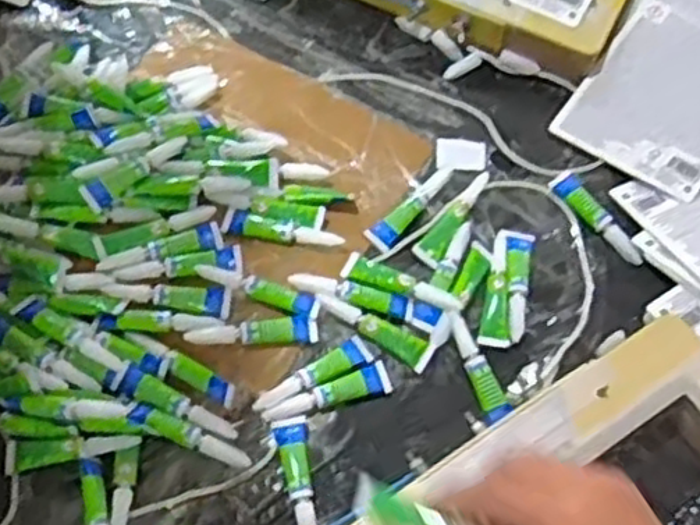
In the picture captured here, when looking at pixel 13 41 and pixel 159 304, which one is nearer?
pixel 159 304

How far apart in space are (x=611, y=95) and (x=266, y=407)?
357 mm

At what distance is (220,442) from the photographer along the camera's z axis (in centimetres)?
53.5

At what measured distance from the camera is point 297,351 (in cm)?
57.3

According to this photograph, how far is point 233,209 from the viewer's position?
614mm

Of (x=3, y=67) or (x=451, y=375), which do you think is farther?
(x=3, y=67)

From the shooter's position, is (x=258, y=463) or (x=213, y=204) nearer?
(x=258, y=463)

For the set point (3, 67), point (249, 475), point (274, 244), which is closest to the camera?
point (249, 475)

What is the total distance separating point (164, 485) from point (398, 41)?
39.0 centimetres

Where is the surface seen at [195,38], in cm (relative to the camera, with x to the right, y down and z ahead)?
(-12.1, -17.5, 70.3)

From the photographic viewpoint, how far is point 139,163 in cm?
60.8

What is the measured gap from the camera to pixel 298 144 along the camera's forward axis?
65.6 cm

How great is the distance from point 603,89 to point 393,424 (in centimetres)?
31.4

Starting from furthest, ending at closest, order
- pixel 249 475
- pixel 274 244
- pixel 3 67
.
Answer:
pixel 3 67, pixel 274 244, pixel 249 475

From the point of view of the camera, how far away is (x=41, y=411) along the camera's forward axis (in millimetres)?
525

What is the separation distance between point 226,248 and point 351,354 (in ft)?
0.356

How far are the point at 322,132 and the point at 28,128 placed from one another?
208 millimetres

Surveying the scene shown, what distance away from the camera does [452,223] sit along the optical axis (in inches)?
24.27

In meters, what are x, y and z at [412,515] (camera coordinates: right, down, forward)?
(0.031, 0.127, 0.446)

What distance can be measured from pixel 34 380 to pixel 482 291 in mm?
292

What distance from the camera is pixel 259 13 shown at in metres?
0.722

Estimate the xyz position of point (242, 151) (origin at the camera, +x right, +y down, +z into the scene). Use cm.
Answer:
(-7.5, -7.7, 62.6)

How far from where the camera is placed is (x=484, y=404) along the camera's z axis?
22.32 inches
